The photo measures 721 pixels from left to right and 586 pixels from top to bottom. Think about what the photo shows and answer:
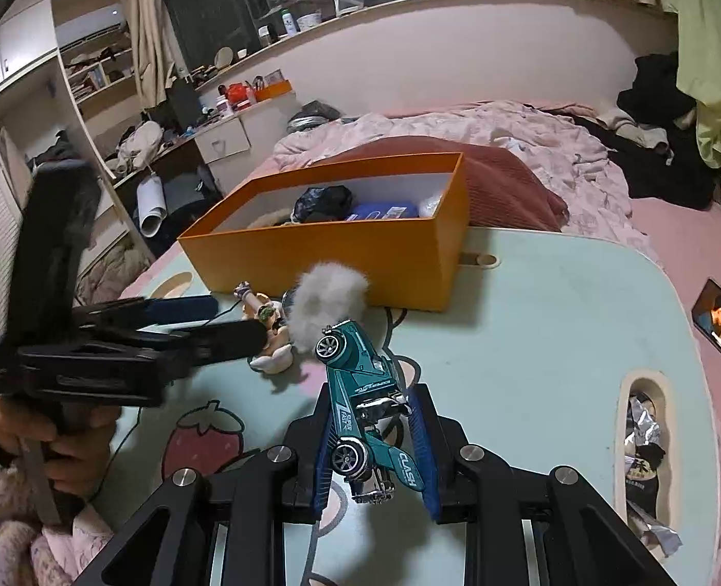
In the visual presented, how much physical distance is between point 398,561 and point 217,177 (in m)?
1.722

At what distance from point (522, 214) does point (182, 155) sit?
196.8 cm

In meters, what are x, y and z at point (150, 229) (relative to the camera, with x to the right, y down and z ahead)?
(-1.123, -0.357, 1.410)

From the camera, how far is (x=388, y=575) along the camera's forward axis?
9.0 cm

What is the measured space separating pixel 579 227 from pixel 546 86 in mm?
984

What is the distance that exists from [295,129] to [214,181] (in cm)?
52.5

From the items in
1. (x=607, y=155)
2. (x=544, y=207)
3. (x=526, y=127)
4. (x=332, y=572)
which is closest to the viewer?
(x=332, y=572)

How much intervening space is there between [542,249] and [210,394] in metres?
0.266

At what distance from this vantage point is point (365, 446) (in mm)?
87

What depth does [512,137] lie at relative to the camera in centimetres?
48.9

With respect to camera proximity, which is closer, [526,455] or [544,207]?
[526,455]

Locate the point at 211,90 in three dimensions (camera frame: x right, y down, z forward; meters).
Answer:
(-0.935, -1.284, 1.529)

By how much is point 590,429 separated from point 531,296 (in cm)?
9.7

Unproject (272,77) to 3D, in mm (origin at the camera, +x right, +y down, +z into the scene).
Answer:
(-458, -1118, 1321)

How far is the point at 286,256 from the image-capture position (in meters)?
0.209

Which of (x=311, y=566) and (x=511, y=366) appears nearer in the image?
(x=311, y=566)

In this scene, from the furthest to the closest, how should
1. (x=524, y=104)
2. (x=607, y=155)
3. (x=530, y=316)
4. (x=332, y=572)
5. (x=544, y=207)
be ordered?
(x=524, y=104) → (x=607, y=155) → (x=544, y=207) → (x=530, y=316) → (x=332, y=572)

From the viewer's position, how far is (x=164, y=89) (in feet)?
4.430

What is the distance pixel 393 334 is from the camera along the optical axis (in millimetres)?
193

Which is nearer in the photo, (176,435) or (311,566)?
(311,566)

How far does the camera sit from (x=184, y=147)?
153.9cm

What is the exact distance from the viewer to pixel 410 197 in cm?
27.4

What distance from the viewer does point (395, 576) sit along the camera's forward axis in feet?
0.292
